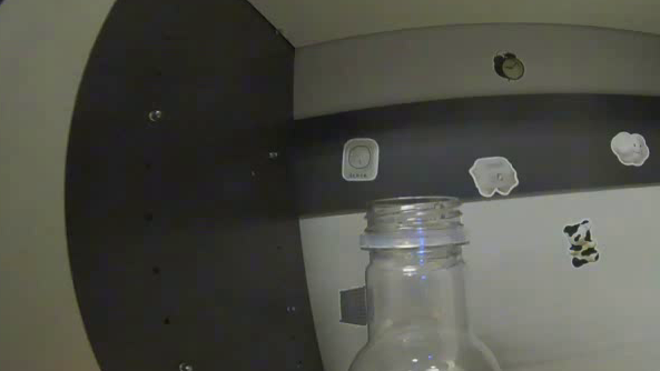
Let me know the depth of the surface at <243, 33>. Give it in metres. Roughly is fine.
0.29
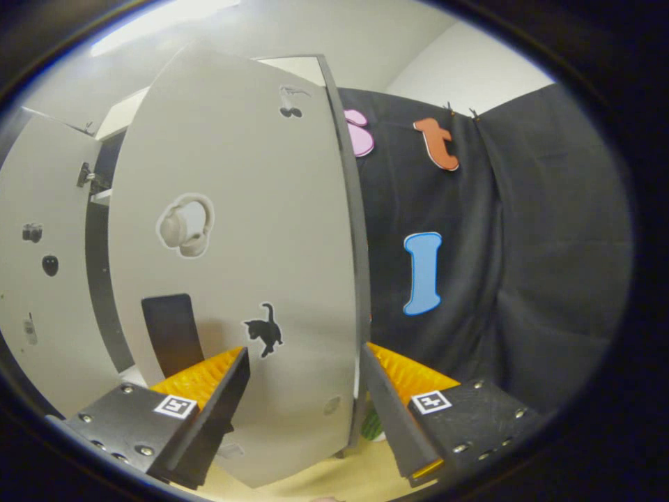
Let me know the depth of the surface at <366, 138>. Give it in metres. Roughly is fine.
0.68
